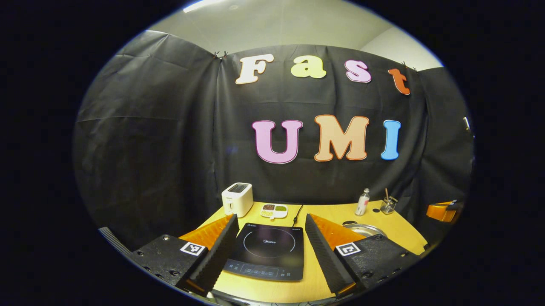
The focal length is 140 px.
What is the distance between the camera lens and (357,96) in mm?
653

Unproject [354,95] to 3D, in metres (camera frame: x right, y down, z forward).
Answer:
(0.503, -0.420, 0.656)

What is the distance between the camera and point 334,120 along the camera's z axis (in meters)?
0.70

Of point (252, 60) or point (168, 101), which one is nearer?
point (168, 101)

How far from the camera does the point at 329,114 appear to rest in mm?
713

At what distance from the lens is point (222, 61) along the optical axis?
84.6cm

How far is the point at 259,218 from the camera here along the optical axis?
0.67m

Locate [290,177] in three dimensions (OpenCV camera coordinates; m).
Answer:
(0.108, 0.154, 0.823)

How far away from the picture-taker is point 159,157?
55.7 centimetres

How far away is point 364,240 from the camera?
61mm

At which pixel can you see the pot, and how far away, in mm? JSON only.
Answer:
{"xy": [364, 229], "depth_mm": 402}

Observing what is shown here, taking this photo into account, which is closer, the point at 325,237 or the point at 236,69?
the point at 325,237

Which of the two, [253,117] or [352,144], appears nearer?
[352,144]

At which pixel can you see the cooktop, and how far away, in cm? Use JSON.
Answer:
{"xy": [268, 250], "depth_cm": 37.1}

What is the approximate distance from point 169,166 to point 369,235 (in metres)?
1.09

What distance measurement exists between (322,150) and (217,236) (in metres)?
0.74

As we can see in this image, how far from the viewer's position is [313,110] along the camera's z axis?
737mm

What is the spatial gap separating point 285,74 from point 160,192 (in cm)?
113.6

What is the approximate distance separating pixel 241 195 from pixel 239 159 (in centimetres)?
31.0
